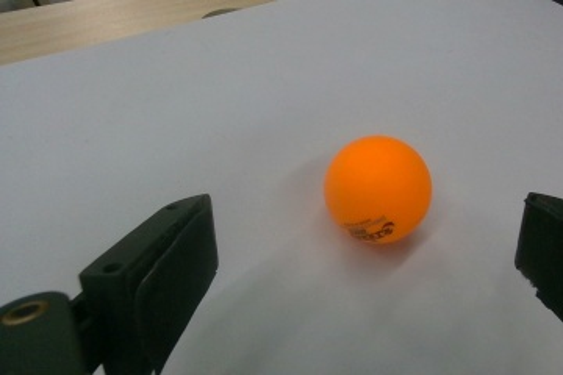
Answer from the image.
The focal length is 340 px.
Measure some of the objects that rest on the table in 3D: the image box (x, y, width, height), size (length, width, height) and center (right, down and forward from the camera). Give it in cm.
- orange ping pong ball: [324, 136, 108, 108]; [3.5, 2.9, 3.9]; [3.3, 0.6, 12.1] cm

